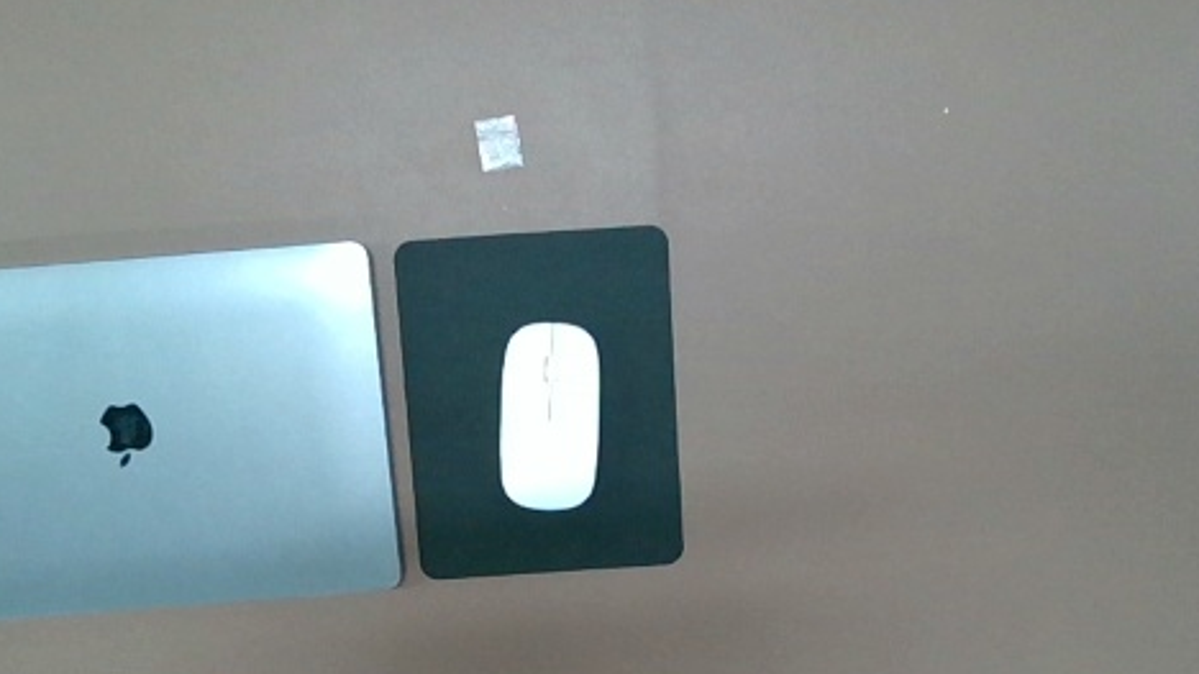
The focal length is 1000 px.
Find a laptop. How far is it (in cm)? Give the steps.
Location: (147, 429)
Edge pixels: (114, 262), (141, 607)
Size in pixels = sqrt((141 - 114)^2 + (607 - 262)^2) = 346 px
Real size: about 21.0 cm
Distance from the camera = focal length * real size / size in pixels = 1000 * 21.0 / 346 = 60.7 cm
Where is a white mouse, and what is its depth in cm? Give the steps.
Location: (552, 362)
Edge pixels: (549, 324), (549, 511)
Size in pixels = 511 - 324 = 187 px
Real size: about 11.3 cm
Distance from the camera = focal length * real size / size in pixels = 1000 * 11.3 / 187 = 60.4 cm
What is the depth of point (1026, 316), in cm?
59.9
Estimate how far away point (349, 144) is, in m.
0.577
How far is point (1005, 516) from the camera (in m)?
0.616
